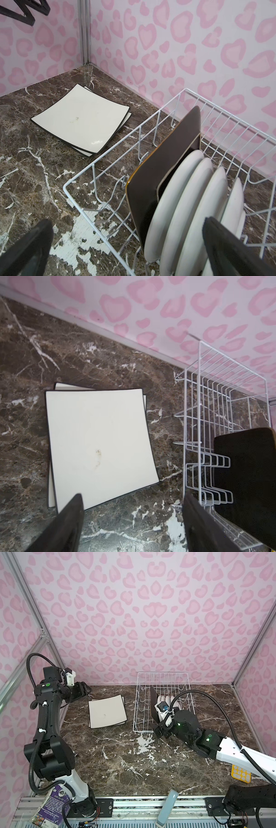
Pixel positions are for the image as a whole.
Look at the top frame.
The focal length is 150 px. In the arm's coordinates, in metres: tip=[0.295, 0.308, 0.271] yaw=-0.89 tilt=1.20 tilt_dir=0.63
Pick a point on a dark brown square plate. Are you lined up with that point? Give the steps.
Dark brown square plate: at (166, 162)
Going straight down, the gripper lands at: (106, 266)
Gap right in the image ~ 0.062 m
Gap up in the image ~ 0.090 m
Image right, in the arm's axes = (cos(yaw), sin(yaw)) = (cos(-0.89), sin(-0.89)) = (0.629, -0.777)
Image up, in the arm's axes = (-sin(yaw), cos(yaw)) = (0.777, 0.629)
Move = gap right * image right + gap up * image up = 0.062 * (0.629, -0.777) + 0.090 * (0.777, 0.629) = (0.109, 0.008) m
Goal = tip + move = (0.295, 0.308) + (0.109, 0.008) = (0.404, 0.316) m
Distance to move = sqrt(0.109**2 + 0.008**2) = 0.109 m
Lined up (within 0.02 m)? 0.109 >= 0.02, so no
